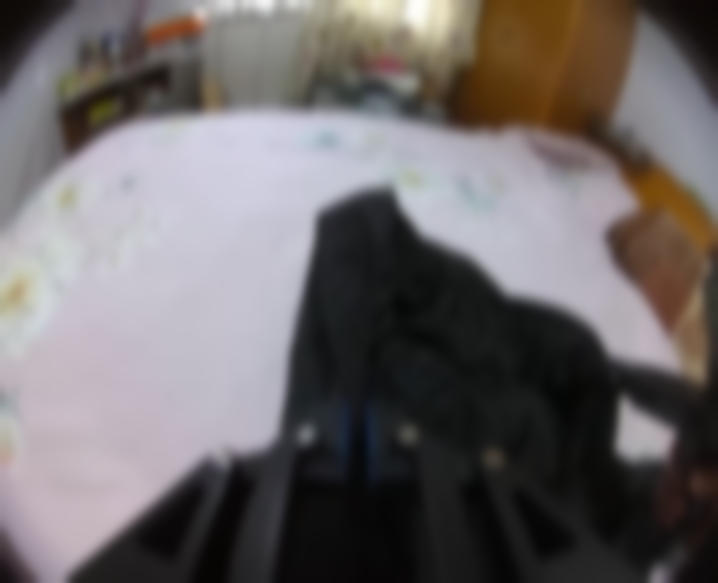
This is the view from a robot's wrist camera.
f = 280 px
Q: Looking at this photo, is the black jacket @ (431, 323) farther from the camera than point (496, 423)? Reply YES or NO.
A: YES
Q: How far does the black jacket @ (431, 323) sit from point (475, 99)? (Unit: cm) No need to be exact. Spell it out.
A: One hundred fifty-five centimetres
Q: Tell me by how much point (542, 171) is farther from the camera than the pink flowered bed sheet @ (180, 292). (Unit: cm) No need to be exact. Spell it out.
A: Forty-eight centimetres
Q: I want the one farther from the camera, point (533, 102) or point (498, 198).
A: Point (533, 102)
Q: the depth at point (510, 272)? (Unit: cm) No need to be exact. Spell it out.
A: Thirty centimetres
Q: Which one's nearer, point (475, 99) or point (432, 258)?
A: Point (432, 258)
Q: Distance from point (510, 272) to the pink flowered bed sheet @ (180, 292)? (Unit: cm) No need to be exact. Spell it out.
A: Thirty-six centimetres
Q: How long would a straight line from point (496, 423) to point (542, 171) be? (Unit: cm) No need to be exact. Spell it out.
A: Ninety-three centimetres
